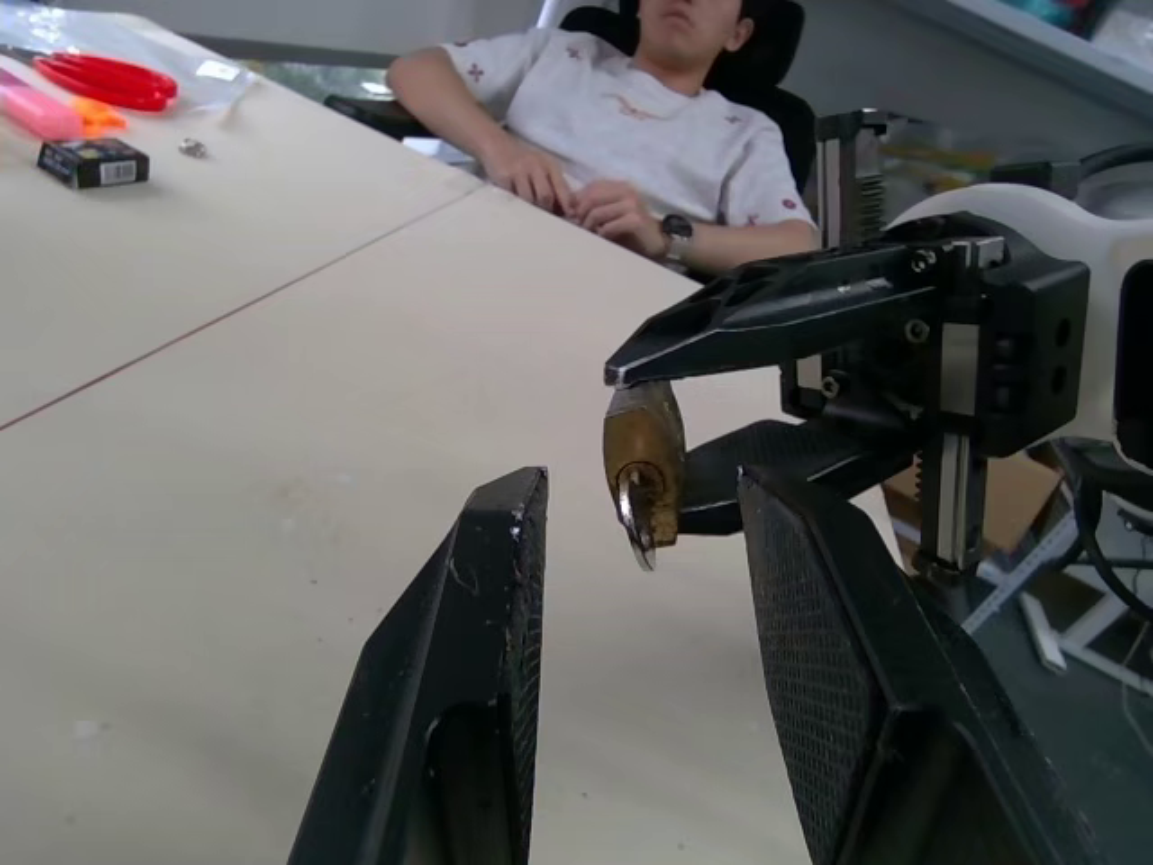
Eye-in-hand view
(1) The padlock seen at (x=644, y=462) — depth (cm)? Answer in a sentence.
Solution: The camera is separated from the padlock seen at (x=644, y=462) by 11.4 centimeters.
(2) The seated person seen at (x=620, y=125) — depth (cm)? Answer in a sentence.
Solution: The camera is separated from the seated person seen at (x=620, y=125) by 97.4 centimeters.
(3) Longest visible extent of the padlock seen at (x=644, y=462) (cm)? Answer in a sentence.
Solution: The physical length of the padlock seen at (x=644, y=462) comes to roughly 2.7 centimeters.
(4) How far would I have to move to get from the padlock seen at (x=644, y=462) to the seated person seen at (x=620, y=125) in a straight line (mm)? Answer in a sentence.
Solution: The distance separating the padlock seen at (x=644, y=462) and the seated person seen at (x=620, y=125) is roughly 965 millimeters.
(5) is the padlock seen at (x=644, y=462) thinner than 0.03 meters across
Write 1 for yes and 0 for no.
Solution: 1
